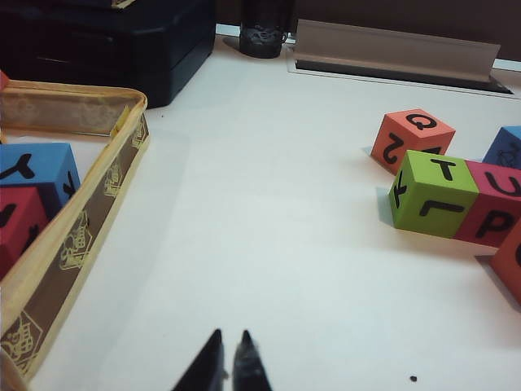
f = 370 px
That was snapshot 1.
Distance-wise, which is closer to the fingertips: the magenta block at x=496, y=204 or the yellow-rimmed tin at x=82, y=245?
The yellow-rimmed tin

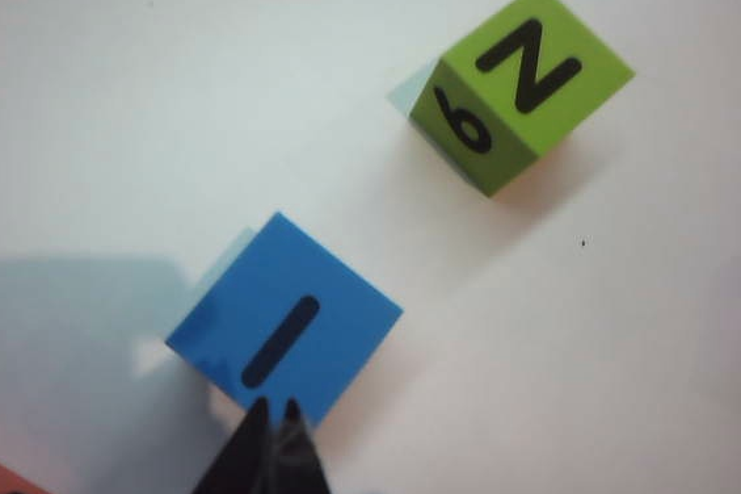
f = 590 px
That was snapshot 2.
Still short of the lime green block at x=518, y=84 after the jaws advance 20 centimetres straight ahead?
No

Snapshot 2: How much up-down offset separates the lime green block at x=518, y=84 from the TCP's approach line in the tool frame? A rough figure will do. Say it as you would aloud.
Up one centimetre

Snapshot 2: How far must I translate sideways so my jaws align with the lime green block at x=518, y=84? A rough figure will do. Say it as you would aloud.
Right seven centimetres

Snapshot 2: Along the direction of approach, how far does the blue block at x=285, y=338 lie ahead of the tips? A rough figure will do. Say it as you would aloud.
Six centimetres

